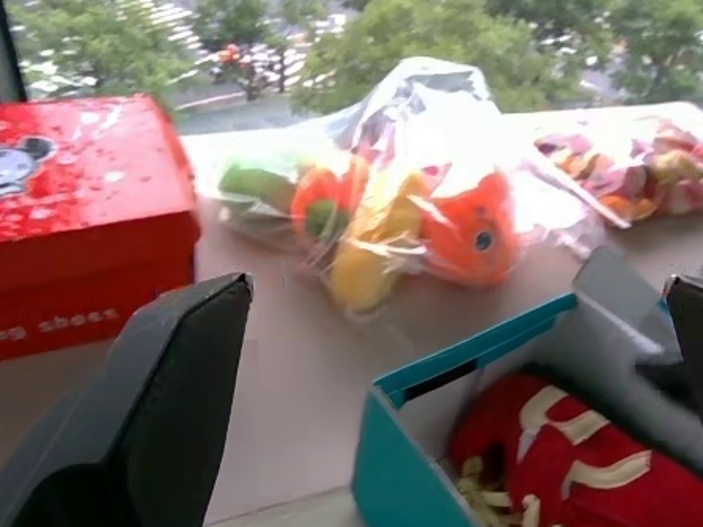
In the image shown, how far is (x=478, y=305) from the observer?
421 millimetres

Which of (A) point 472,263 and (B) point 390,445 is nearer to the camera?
(B) point 390,445

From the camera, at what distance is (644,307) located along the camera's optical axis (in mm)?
312

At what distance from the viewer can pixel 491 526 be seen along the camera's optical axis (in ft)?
0.947

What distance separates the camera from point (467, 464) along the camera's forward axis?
12.14 inches

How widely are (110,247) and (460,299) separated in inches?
8.73

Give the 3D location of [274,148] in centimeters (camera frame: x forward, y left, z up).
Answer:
(50.3, 6.1, 9.2)

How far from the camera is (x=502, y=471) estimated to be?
0.301 m

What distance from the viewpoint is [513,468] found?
0.294 meters

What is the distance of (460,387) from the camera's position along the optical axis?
0.302m

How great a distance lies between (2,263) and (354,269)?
0.197m

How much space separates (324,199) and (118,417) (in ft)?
1.299

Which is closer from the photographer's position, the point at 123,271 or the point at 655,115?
the point at 123,271

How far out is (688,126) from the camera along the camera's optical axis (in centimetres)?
67.9

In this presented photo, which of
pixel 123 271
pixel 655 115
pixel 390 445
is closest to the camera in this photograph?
pixel 390 445

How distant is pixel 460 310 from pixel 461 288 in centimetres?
2.1

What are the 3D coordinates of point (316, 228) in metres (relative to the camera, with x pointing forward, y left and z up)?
(0.450, 0.024, 0.025)

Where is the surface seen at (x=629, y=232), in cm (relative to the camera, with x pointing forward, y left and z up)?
(53.0, -24.9, 2.8)

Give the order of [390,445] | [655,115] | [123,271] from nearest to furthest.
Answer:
[390,445]
[123,271]
[655,115]

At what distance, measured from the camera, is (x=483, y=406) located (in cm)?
31.6

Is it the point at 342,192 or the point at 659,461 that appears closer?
the point at 659,461

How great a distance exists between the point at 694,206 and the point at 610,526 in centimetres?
39.5

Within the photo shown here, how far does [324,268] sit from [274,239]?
0.051 m
